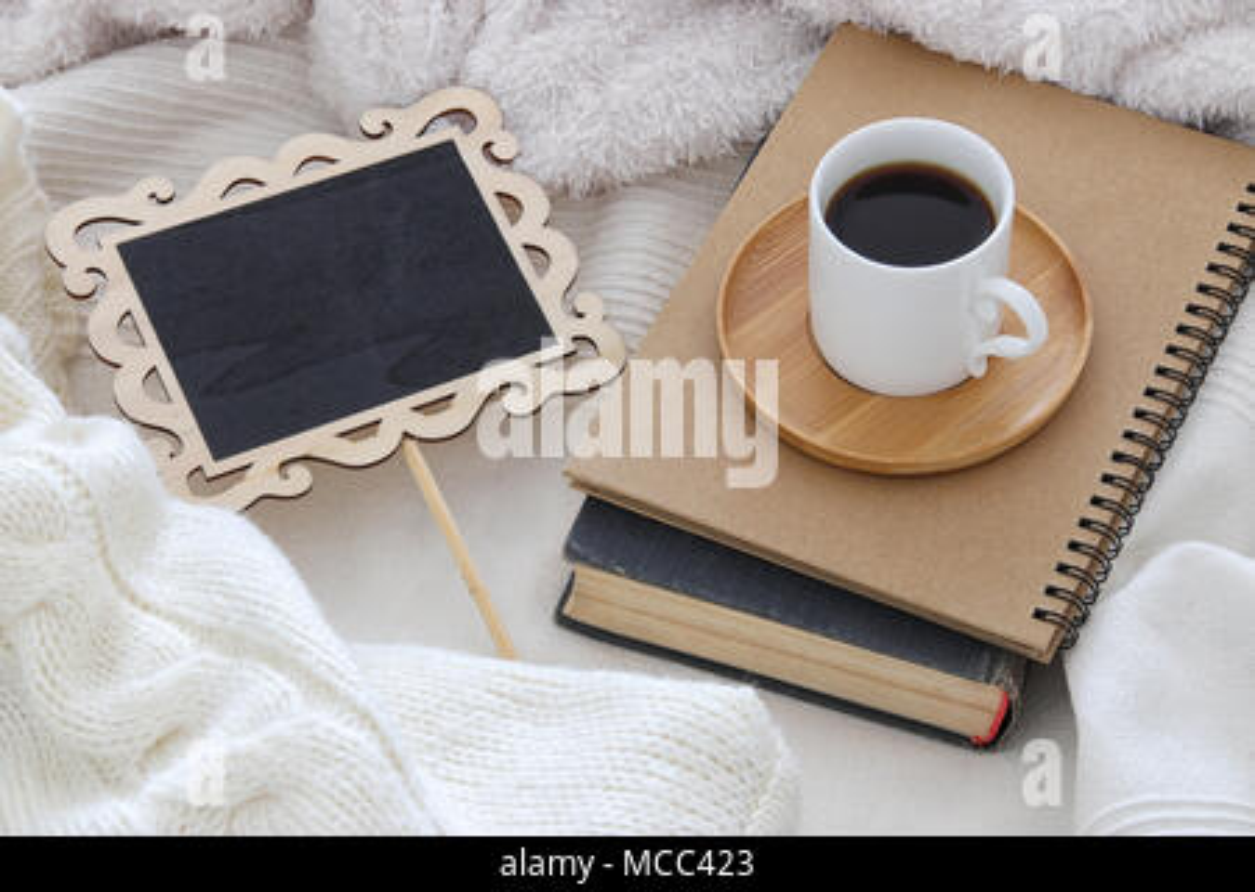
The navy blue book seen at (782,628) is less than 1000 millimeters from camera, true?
yes
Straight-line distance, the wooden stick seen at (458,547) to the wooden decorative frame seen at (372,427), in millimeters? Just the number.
49
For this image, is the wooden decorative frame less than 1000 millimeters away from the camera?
yes
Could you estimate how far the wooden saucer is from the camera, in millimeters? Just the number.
817
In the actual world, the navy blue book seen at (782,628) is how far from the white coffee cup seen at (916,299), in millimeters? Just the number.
115
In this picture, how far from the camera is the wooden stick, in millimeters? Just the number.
831
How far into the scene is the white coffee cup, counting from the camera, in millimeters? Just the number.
777
